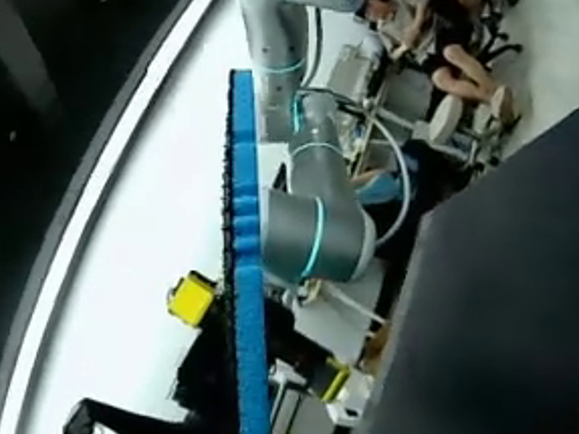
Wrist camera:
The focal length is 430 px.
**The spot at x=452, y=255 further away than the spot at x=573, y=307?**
Yep.

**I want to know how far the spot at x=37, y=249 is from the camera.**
Roughly 273.3 centimeters.

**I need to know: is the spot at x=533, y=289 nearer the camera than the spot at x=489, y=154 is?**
Yep.

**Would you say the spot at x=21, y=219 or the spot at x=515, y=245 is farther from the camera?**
The spot at x=21, y=219.

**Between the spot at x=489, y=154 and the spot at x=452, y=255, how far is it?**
Roughly 198.6 centimeters.

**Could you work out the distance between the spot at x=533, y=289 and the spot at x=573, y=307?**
Roughly 10.4 centimeters.

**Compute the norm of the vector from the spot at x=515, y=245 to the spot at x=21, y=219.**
Roughly 320.9 centimeters.

